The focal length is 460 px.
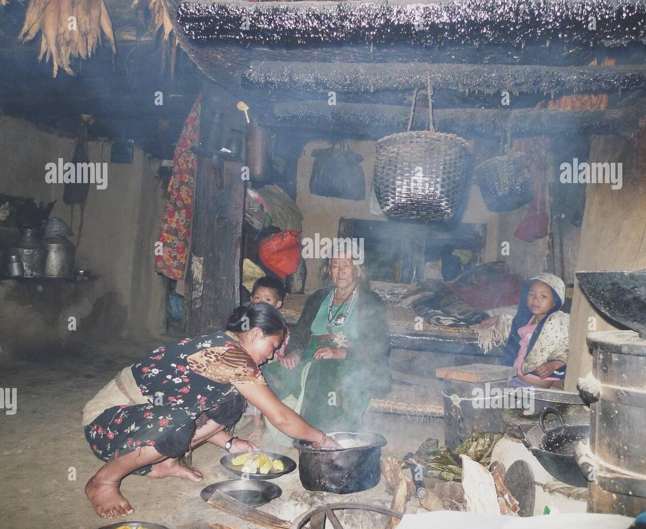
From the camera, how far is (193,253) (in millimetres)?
4604

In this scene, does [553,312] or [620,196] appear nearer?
[620,196]

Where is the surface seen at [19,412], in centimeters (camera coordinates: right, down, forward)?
(-324, 158, 496)

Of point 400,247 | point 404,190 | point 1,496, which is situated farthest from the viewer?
point 400,247

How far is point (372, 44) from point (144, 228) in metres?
7.73

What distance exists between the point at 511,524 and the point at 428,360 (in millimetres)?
4585

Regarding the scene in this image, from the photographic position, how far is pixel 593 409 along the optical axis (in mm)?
2141

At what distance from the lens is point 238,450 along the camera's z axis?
3848mm

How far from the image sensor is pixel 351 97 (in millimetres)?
3645

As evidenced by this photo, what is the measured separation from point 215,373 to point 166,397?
15.9 inches

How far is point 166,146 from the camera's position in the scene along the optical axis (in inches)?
312

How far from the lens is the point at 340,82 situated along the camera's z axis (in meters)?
3.12

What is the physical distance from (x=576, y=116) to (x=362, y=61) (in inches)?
66.4

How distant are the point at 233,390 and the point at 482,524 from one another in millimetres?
2118

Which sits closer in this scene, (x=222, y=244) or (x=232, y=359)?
(x=232, y=359)

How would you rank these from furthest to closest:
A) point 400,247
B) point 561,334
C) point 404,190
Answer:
point 400,247 → point 561,334 → point 404,190

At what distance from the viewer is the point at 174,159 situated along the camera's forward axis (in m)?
5.38

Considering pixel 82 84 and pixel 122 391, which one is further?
pixel 82 84

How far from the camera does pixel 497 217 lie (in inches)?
312

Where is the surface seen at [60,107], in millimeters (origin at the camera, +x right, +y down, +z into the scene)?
(-3814, -2290, 6855)

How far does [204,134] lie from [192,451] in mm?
2855

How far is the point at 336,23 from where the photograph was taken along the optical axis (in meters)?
2.15

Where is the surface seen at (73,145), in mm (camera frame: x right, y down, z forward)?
(-4423, -2109, 8313)
